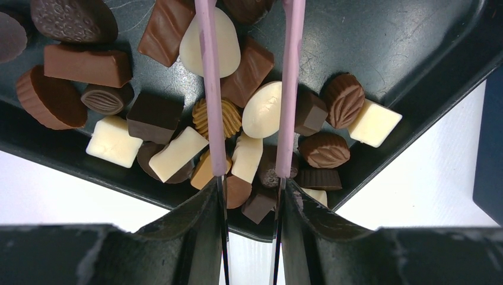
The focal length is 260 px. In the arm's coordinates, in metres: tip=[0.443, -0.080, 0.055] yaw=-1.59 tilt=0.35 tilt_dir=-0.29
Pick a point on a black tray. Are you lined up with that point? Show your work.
Black tray: pixel (418, 47)
Going straight down, the gripper lands at: (249, 159)
Error right in the image ≈ 0.110 m
Error up in the image ≈ 0.061 m
Image right, in the arm's axes = (cos(yaw), sin(yaw)) = (cos(-1.59), sin(-1.59)) = (-0.019, -1.000)
Image up, in the arm's axes = (-sin(yaw), cos(yaw)) = (1.000, -0.019)
Move = error right × image right + error up × image up = 0.110 × (-0.019, -1.000) + 0.061 × (1.000, -0.019) = (0.059, -0.111) m
Target = tip + move = (0.443, -0.080) + (0.059, -0.111) = (0.502, -0.191) m
Length of the move = √(0.059² + (-0.111)²) = 0.126 m
Lined up (within 0.02 m)? 0.126 ≥ 0.02, so no
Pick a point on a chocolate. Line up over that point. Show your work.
Chocolate: pixel (47, 95)
Going straight down, the gripper lands at: (249, 159)
Error right in the image ≈ -0.106 m
Error up in the image ≈ 0.046 m
Image right, in the arm's axes = (cos(yaw), sin(yaw)) = (cos(-1.59), sin(-1.59)) = (-0.019, -1.000)
Image up, in the arm's axes = (-sin(yaw), cos(yaw)) = (1.000, -0.019)
Move = error right × image right + error up × image up = -0.106 × (-0.019, -1.000) + 0.046 × (1.000, -0.019) = (0.048, 0.105) m
Target = tip + move = (0.443, -0.080) + (0.048, 0.105) = (0.491, 0.025) m
Length of the move = √(0.048² + 0.105²) = 0.115 m
Lined up before moving (within 0.02 m)? 0.115 ≥ 0.02, so no
